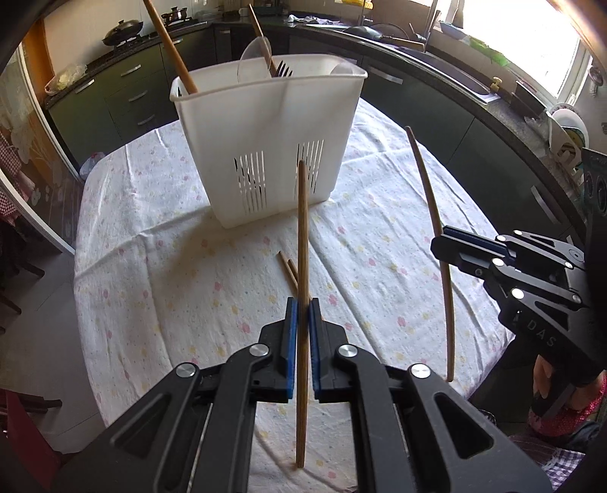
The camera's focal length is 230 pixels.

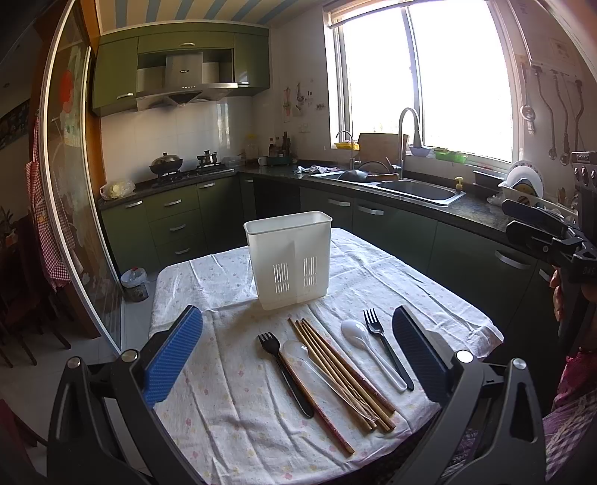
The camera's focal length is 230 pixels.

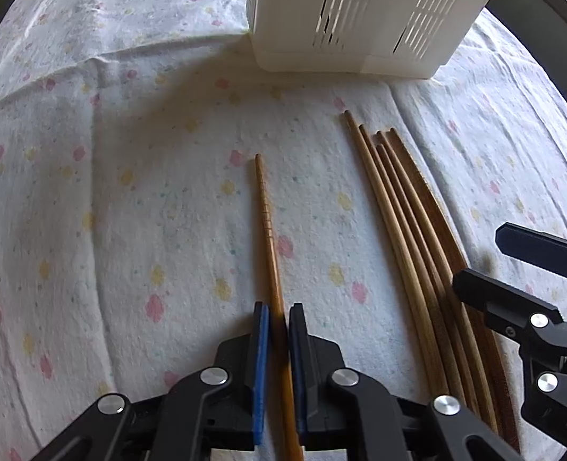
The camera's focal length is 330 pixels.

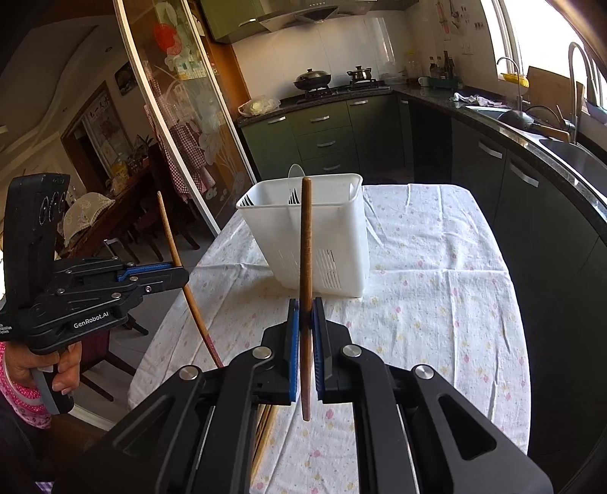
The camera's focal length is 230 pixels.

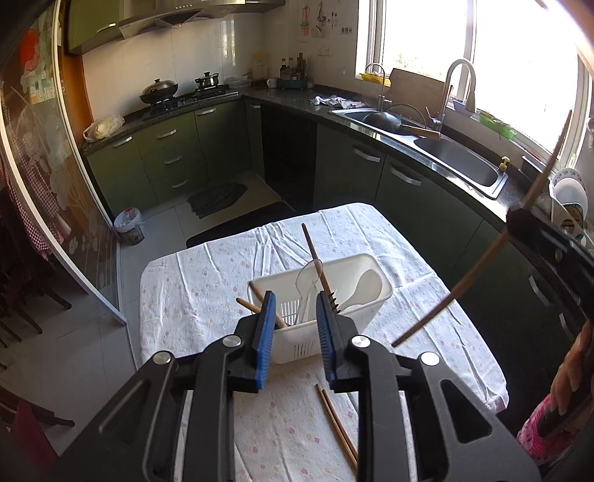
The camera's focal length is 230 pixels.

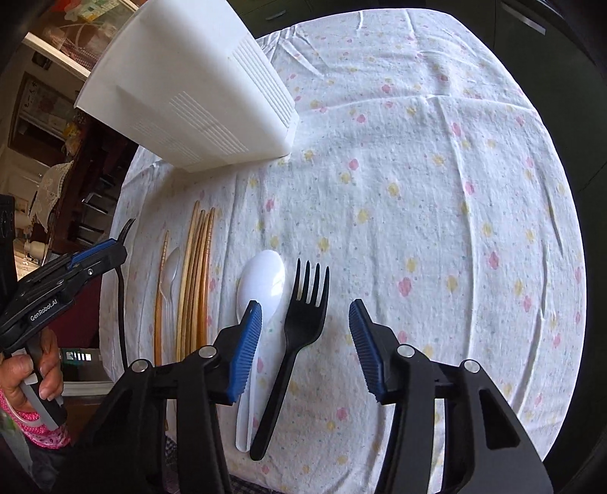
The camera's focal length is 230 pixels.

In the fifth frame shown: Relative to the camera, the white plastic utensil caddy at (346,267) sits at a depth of 25.8 cm.
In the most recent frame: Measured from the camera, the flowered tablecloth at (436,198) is 12.9 cm away.
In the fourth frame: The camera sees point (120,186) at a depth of 163.5 cm.
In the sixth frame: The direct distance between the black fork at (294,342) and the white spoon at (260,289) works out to 4.4 cm.
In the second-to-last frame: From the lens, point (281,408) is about 26.4 cm away.
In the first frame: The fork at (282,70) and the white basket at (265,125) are 6.8 cm apart.
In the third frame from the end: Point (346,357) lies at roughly 7.8 cm from the camera.
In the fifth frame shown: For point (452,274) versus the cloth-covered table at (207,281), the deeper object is point (452,274).
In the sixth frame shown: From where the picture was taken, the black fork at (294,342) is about 14.2 cm away.
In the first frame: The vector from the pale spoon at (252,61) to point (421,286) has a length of 27.7 cm.
